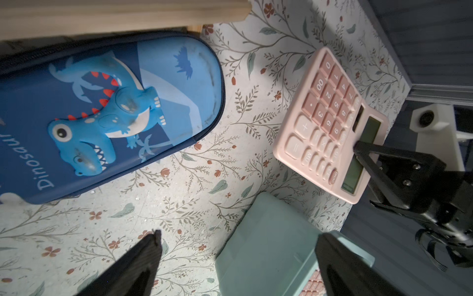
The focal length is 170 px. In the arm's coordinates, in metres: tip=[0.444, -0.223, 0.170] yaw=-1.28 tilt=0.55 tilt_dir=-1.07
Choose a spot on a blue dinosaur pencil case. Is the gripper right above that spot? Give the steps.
Blue dinosaur pencil case: pixel (102, 115)
Where the gripper would land: (176, 151)
Error right in the picture ≈ -0.061 m
Error up in the picture ≈ 0.056 m
Picture right, in the arm's axes = (cos(yaw), sin(yaw)) = (cos(-1.28), sin(-1.28)) = (0.287, -0.958)
Picture up, in the arm's axes = (-sin(yaw), cos(yaw)) = (0.958, 0.287)
Move = error right × picture right + error up × picture up = -0.061 × (0.287, -0.958) + 0.056 × (0.958, 0.287) = (0.036, 0.075) m
Target = tip + move = (0.444, -0.223) + (0.036, 0.075) = (0.480, -0.148) m
Length of the move = √(0.036² + 0.075²) = 0.083 m
Lined up (within 0.02 m)? 0.083 ≥ 0.02, so no
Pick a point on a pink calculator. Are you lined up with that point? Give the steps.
Pink calculator: pixel (329, 120)
Where the gripper would land: (176, 151)
Error right in the picture ≈ 0.127 m
Error up in the picture ≈ 0.045 m
Picture right, in the arm's axes = (cos(yaw), sin(yaw)) = (cos(-1.28), sin(-1.28)) = (0.287, -0.958)
Picture up, in the arm's axes = (-sin(yaw), cos(yaw)) = (0.958, 0.287)
Move = error right × picture right + error up × picture up = 0.127 × (0.287, -0.958) + 0.045 × (0.958, 0.287) = (0.080, -0.109) m
Target = tip + move = (0.444, -0.223) + (0.080, -0.109) = (0.524, -0.332) m
Length of the move = √(0.080² + (-0.109)²) = 0.135 m
Lined up (within 0.02 m)? 0.135 ≥ 0.02, so no
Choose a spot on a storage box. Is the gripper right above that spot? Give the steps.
Storage box: pixel (266, 245)
Where the gripper would land: (176, 151)
Error right in the picture ≈ 0.096 m
Error up in the picture ≈ -0.135 m
Picture right, in the arm's axes = (cos(yaw), sin(yaw)) = (cos(-1.28), sin(-1.28)) = (0.287, -0.958)
Picture up, in the arm's axes = (-sin(yaw), cos(yaw)) = (0.958, 0.287)
Move = error right × picture right + error up × picture up = 0.096 × (0.287, -0.958) + (-0.135) × (0.958, 0.287) = (-0.102, -0.131) m
Target = tip + move = (0.444, -0.223) + (-0.102, -0.131) = (0.342, -0.354) m
Length of the move = √((-0.102)² + (-0.131)²) = 0.166 m
Lined up (within 0.02 m)? 0.166 ≥ 0.02, so no
